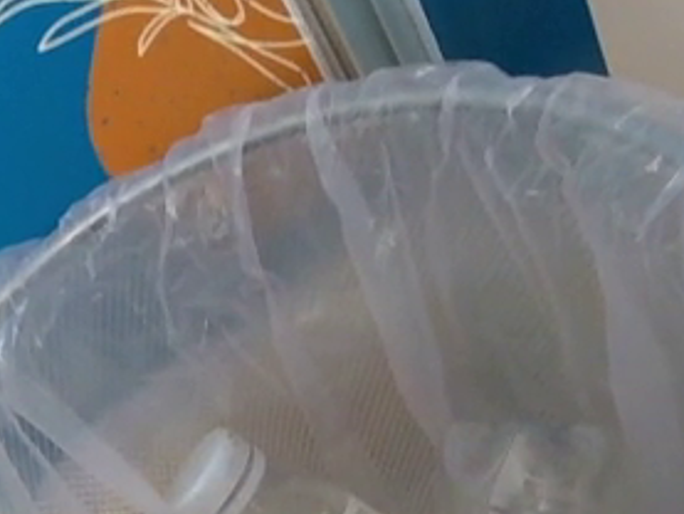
Input: How far do you reckon point (623, 105) is from point (591, 416) (inches)? Answer in JSON.
Output: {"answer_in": 4.4}
Input: What's the distance from my viewpoint to point (591, 416) (inches)? Answer in JSON.
Output: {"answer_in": 12.5}
Input: How far does point (509, 322) lie from the point of view of this shot (inches)? Answer in JSON.
Output: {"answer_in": 12.5}
Input: depth from camera for point (334, 109)
I need it in inches. Answer in JSON.
Output: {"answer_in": 11.8}
Input: What depth would a depth sensor at the camera report for point (411, 151) (inches)? Answer in JSON.
Output: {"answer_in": 11.6}
Input: Which is closer to the camera if you compare point (623, 105) and point (416, 448)? Answer in JSON.
Output: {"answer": "point (623, 105)"}
